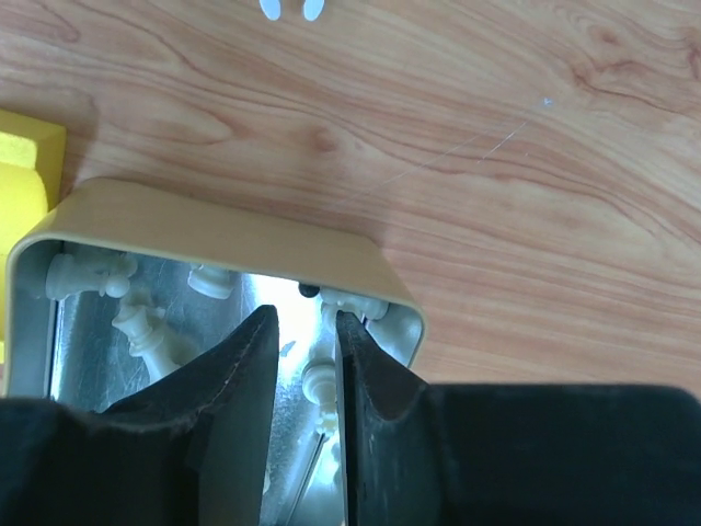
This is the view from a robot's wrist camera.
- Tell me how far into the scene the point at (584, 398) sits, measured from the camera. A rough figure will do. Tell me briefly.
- It's roughly 35 millimetres from the lens.
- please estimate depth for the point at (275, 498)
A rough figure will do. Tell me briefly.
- I'd say 223 millimetres.
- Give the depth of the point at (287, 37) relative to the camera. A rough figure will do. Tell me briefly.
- It's 146 millimetres away.
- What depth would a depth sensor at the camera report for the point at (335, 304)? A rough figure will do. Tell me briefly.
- It's roughly 178 millimetres from the lens.
